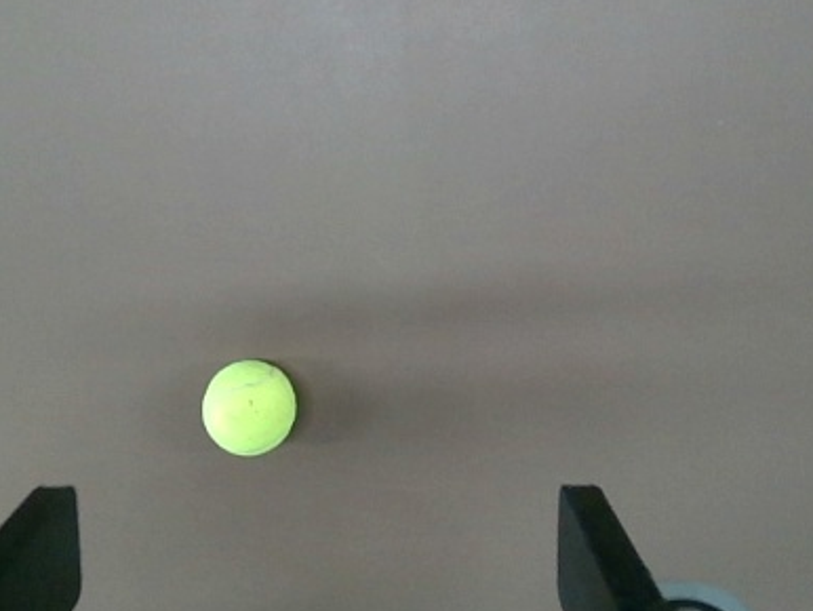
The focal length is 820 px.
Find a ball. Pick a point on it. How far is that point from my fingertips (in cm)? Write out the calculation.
Where the fingertips would meet: at (321, 503), depth ≈ 16.4 cm
Ball: at (249, 409), depth ≈ 56.4 cm
Ahead = object depth − fingertip depth = 56.4 − 16.4 = 40.0 cm
Right of the fingertips ≈ -7.5 cm
Down from the fingertips ≈ 8.6 cm
Straight-line distance = √(ahead² + right² + down²) = √(40.0² + (-7.5)² + 8.6²) = 41.6 cm
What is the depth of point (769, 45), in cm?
58.0
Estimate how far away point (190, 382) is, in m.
0.618
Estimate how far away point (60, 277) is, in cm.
61.4
